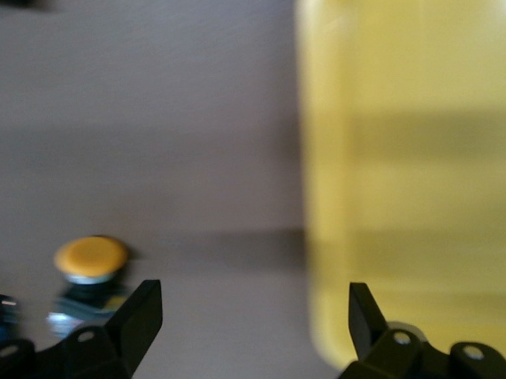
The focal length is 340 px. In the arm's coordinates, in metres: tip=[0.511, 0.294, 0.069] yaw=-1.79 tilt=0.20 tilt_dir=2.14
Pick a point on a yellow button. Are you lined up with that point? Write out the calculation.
Yellow button: at (93, 255)
Where the gripper would land: (279, 227)
Error right in the image ≈ -0.127 m
Error up in the image ≈ -0.019 m
Image right, in the arm's axes = (cos(yaw), sin(yaw)) = (cos(-1.79), sin(-1.79)) = (-0.217, -0.976)
Image up, in the arm's axes = (-sin(yaw), cos(yaw)) = (0.976, -0.217)
Move = error right × image right + error up × image up = -0.127 × (-0.217, -0.976) + (-0.019) × (0.976, -0.217) = (0.009, 0.128) m
Target = tip + move = (0.511, 0.294) + (0.009, 0.128) = (0.520, 0.422) m
Length of the move = √(0.009² + 0.128²) = 0.128 m
Lined up (within 0.02 m)? 0.128 ≥ 0.02, so no
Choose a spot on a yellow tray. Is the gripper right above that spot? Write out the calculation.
Yellow tray: at (431, 52)
Where the gripper would land: (279, 227)
Error right in the image ≈ 0.089 m
Error up in the image ≈ 0.113 m
Image right, in the arm's axes = (cos(yaw), sin(yaw)) = (cos(-1.79), sin(-1.79)) = (-0.217, -0.976)
Image up, in the arm's axes = (-sin(yaw), cos(yaw)) = (0.976, -0.217)
Move = error right × image right + error up × image up = 0.089 × (-0.217, -0.976) + 0.113 × (0.976, -0.217) = (0.091, -0.111) m
Target = tip + move = (0.511, 0.294) + (0.091, -0.111) = (0.602, 0.183) m
Length of the move = √(0.091² + (-0.111)²) = 0.144 m
Lined up (within 0.02 m)? 0.144 ≥ 0.02, so no
